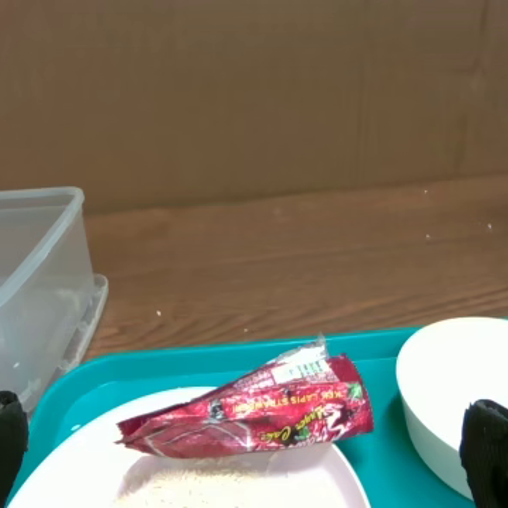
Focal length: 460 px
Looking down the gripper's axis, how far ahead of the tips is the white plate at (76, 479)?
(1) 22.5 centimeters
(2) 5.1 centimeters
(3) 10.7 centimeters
3
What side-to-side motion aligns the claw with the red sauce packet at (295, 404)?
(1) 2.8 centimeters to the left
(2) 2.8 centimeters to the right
2
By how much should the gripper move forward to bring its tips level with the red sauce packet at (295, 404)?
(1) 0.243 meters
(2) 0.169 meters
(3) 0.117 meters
3
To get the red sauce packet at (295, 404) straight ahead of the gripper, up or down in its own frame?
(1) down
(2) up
1
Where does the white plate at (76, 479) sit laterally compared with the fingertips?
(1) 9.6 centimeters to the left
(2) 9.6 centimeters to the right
1
